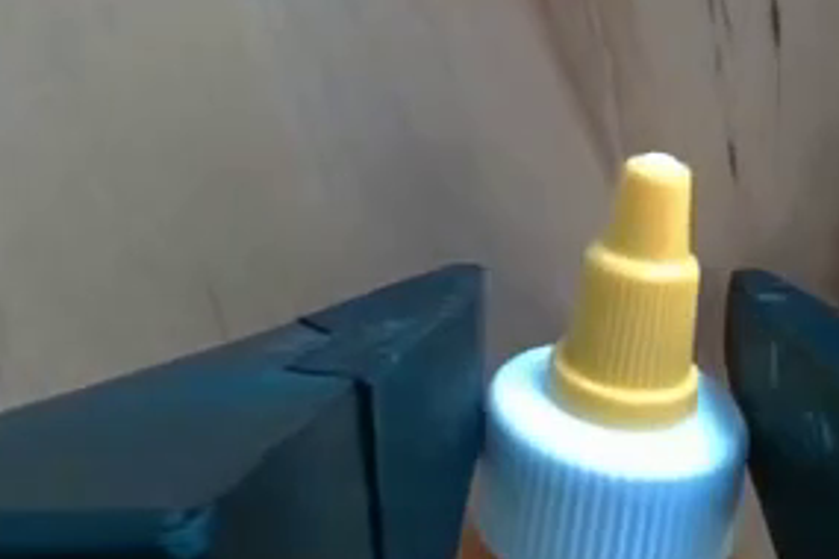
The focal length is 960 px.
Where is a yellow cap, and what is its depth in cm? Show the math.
Position in the image: (622, 378)
Edges: (622, 425), (629, 160)
Span in the image = √((629 - 622)² + (425 - 160)²) = 265 px
Real span ≈ 2.5 cm
Depth = focal length · real span / span in the image = 960 · 2.5 / 265 = 9.1 cm
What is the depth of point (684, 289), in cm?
9.2
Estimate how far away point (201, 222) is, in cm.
11.6
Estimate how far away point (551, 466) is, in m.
0.088
